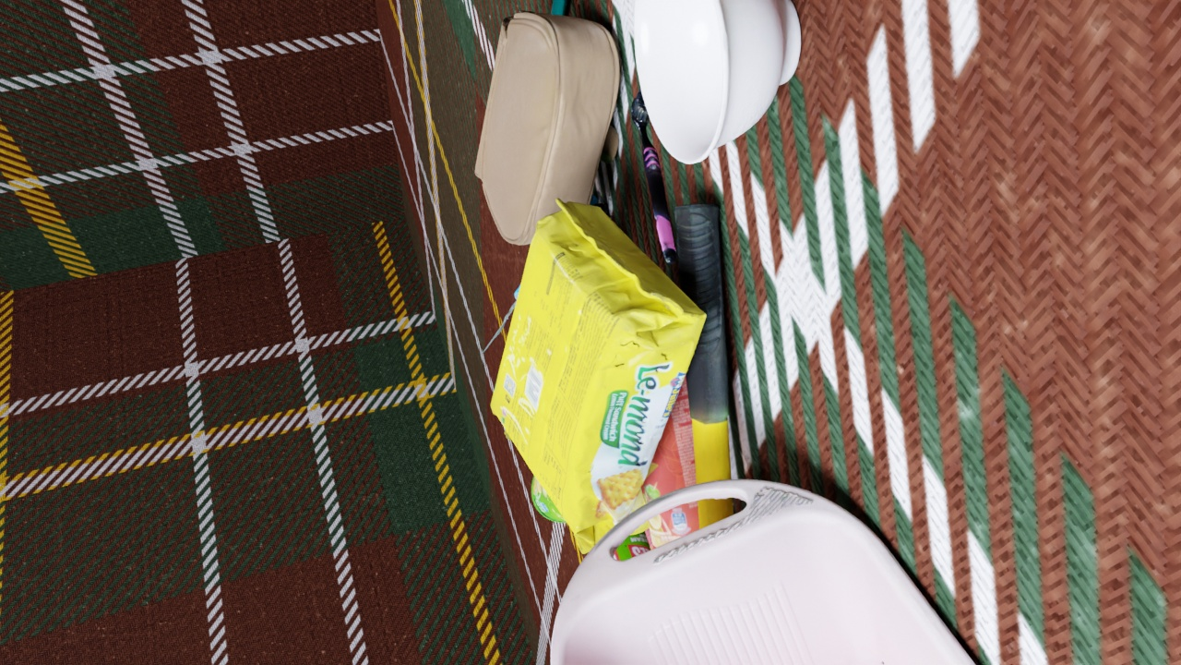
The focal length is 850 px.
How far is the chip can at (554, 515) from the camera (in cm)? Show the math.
Edges: (530, 489), (646, 502)
Actual size across the view ≈ 11.4 cm
Apparent size = √((646 − 530)² + (502 − 489)²) = 117 px
Distance from the camera = focal length × actual size ÷ apparent size = 850 × 11.4 ÷ 117 = 82.8 cm
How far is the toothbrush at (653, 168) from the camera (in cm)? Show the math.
Edges: (635, 95), (673, 264)
Actual size across the view ≈ 12.8 cm
Apparent size = √((673 − 635)² + (264 − 95)²) = 173 px
Distance from the camera = focal length × actual size ÷ apparent size = 850 × 12.8 ÷ 173 = 62.9 cm
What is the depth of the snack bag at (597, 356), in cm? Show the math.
Edges: (559, 202), (588, 551)
Actual size across the view ≈ 26.8 cm
Apparent size = √((588 − 559)² + (551 − 202)²) = 350 px
Distance from the camera = focal length × actual size ÷ apparent size = 850 × 26.8 ÷ 350 = 65.1 cm
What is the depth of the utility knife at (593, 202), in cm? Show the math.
Edges: (602, 200), (483, 350)
Actual size across the view ≈ 18.4 cm
Apparent size = √((602 − 483)² + (350 − 200)²) = 191 px
Distance from the camera = focal length × actual size ÷ apparent size = 850 × 18.4 ÷ 191 = 81.9 cm
